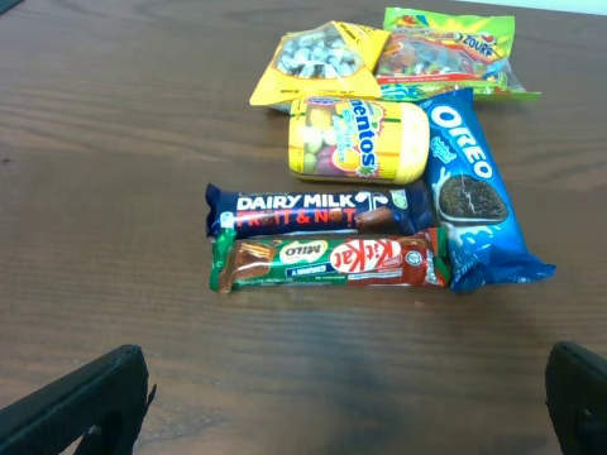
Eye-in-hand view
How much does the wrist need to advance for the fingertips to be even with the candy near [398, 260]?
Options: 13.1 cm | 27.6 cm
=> 13.1 cm
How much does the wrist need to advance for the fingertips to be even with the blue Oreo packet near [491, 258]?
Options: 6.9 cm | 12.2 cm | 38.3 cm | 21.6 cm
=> 12.2 cm
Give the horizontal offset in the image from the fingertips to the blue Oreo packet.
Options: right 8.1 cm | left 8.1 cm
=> right 8.1 cm
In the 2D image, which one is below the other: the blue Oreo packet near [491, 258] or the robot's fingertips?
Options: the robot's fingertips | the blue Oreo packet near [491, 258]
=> the robot's fingertips
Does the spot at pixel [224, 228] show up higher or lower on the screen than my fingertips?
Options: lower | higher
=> higher
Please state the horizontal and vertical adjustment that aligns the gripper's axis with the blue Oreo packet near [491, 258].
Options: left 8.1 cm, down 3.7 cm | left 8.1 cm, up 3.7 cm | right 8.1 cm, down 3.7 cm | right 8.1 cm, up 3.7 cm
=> right 8.1 cm, down 3.7 cm
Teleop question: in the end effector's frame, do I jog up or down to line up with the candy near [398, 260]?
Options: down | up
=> down
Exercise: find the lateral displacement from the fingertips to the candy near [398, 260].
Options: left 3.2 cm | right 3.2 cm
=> right 3.2 cm
